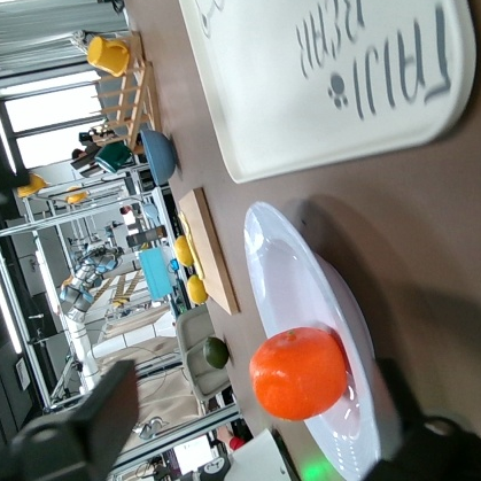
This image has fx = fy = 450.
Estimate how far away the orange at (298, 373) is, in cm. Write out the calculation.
Physical span ≈ 6.1 cm
Edge pixels: (283, 332), (314, 414)
Span in the image = sqrt((314 - 283)^2 + (414 - 332)^2) = 88 px
Distance from the camera = focal length * physical span / span in the image = 450 * 6.1 / 88 = 31.2 cm
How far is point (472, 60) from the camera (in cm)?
15.2
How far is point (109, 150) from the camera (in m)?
1.15
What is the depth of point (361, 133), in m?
0.23
